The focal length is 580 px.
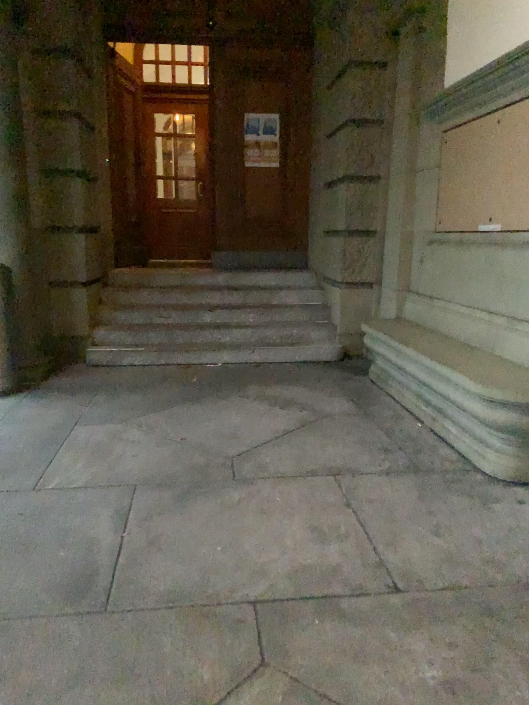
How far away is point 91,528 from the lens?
2.43 meters

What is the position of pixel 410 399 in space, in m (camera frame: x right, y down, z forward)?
(1.05, 0.39, 4.14)

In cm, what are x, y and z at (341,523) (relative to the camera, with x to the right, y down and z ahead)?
(33, 76, 248)

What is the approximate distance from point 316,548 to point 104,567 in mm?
806

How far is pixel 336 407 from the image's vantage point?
13.5 ft

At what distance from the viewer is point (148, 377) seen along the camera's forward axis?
4902 millimetres

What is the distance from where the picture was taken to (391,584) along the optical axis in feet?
6.75

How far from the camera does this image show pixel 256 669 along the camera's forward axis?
1.66 meters

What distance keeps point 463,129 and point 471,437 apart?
7.61 feet

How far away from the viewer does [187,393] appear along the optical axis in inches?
175

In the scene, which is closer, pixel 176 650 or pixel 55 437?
pixel 176 650

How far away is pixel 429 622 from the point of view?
1854 millimetres

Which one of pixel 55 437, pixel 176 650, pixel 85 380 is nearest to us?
pixel 176 650

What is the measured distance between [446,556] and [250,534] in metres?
0.77

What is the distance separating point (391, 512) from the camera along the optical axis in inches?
102

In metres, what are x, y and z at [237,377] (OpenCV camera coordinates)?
(-0.22, 0.28, 4.93)

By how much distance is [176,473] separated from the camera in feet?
9.80

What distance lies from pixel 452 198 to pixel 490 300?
3.58 feet

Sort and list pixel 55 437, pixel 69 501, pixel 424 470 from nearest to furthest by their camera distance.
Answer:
pixel 69 501 < pixel 424 470 < pixel 55 437

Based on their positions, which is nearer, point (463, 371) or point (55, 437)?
point (463, 371)

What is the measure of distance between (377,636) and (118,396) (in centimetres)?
300

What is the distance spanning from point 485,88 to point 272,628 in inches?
138
